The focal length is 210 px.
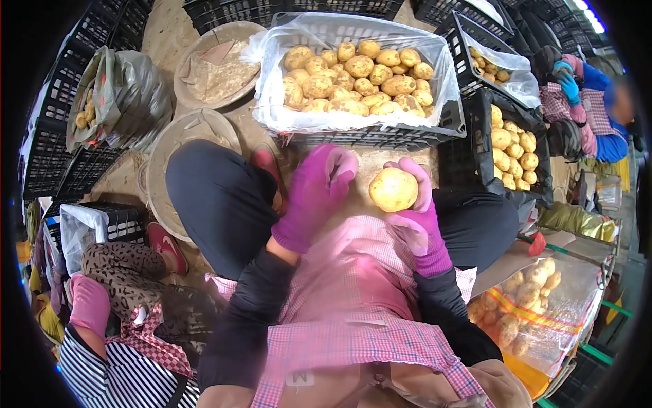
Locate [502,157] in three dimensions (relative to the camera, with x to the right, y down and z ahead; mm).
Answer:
(574, -162, 531)

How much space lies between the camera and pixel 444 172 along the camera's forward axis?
0.72m

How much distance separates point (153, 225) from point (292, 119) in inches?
26.44

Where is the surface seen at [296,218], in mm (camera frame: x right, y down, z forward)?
(-48, 17, 261)

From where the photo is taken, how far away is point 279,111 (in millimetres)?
373

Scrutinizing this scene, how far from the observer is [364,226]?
0.43 metres

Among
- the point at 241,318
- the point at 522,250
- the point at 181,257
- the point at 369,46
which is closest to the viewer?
the point at 241,318

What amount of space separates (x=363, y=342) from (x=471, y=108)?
2.162 feet

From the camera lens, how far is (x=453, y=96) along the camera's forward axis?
43.3 cm

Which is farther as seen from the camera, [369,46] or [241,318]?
[369,46]

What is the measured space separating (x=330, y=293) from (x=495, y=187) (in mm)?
505

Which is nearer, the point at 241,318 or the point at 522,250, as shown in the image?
the point at 241,318

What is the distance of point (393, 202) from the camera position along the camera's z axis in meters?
0.26

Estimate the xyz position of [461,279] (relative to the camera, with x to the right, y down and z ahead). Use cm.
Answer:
(25.0, 14.6, 33.8)

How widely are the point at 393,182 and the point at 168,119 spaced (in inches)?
31.15

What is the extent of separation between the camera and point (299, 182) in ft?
0.85

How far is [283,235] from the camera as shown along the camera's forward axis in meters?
0.27

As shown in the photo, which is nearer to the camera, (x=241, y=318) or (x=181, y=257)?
(x=241, y=318)

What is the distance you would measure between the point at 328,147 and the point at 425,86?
1.548ft

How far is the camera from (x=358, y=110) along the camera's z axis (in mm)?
440

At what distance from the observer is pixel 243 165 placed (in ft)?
1.00

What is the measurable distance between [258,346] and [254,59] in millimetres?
566

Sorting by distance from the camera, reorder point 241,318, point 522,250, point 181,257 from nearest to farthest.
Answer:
point 241,318, point 522,250, point 181,257
